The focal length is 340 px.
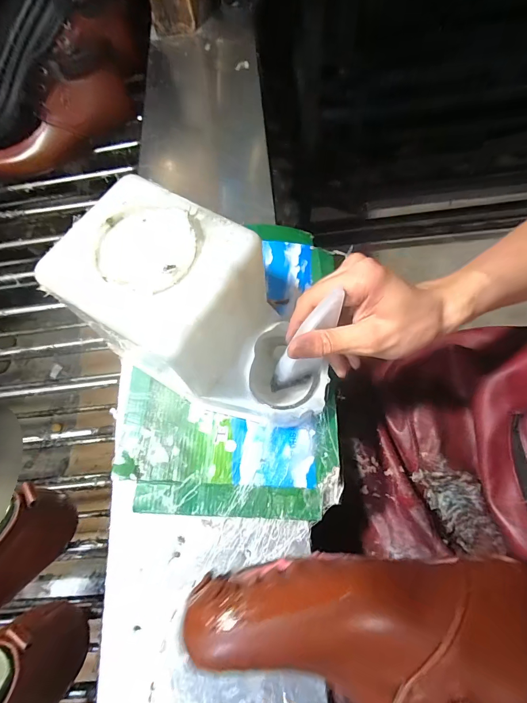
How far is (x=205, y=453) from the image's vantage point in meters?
0.368

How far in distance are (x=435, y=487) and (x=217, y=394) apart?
30.3cm

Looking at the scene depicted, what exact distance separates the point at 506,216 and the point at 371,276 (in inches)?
50.53

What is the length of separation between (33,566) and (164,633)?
16.4 cm

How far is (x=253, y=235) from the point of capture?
27.0 cm

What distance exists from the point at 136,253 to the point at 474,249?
129.9 cm

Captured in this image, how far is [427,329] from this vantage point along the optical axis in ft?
0.866

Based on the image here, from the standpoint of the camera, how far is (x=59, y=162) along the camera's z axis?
23.98 inches

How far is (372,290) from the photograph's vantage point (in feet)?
0.814

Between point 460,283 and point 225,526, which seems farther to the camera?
point 225,526

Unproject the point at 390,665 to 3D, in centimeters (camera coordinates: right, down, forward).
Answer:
(7.4, 18.1, 19.5)

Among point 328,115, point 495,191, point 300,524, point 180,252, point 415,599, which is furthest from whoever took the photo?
point 495,191

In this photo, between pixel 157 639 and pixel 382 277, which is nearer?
pixel 382 277

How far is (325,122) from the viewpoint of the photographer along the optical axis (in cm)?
75.0

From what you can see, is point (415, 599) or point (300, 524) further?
point (300, 524)

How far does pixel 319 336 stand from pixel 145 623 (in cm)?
32.3

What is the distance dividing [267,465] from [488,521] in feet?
0.882

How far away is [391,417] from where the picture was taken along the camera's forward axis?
1.486 ft

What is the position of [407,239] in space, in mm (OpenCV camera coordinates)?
(512, -399, 1202)

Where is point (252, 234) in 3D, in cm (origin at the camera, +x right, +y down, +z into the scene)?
(-0.9, -9.4, 27.1)

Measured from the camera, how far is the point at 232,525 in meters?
0.347

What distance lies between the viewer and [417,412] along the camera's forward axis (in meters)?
0.445

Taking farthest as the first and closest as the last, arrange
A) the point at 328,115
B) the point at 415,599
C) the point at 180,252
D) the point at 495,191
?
the point at 495,191 → the point at 328,115 → the point at 180,252 → the point at 415,599
